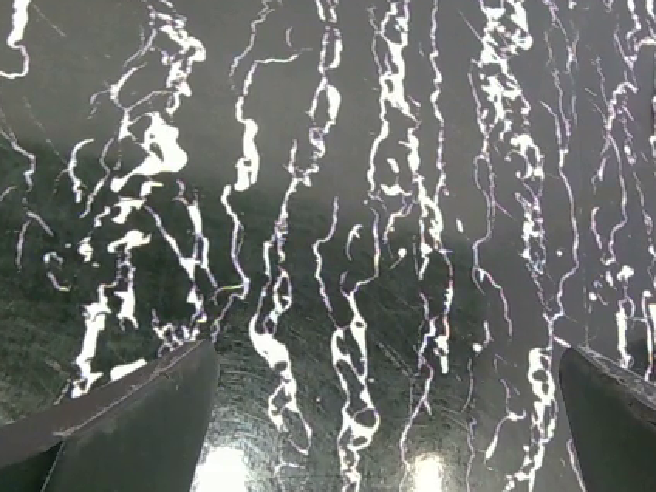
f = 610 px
The distance between the camera and point x=36, y=166 comes out to 36 centimetres.
Comparing point x=550, y=393 with point x=92, y=112, the object at greater depth is point x=550, y=393.
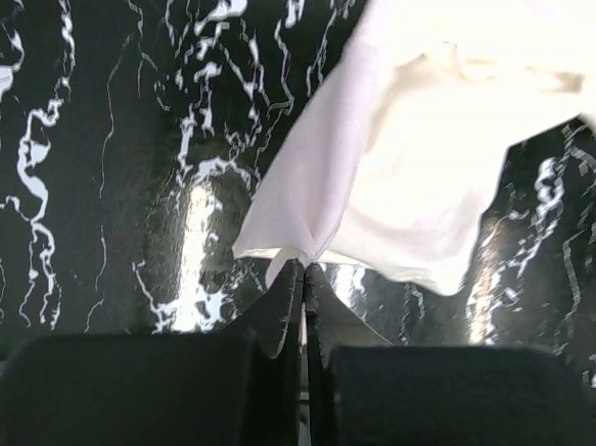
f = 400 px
The distance between the camera and point x=74, y=182 comes out to 32 centimetres.
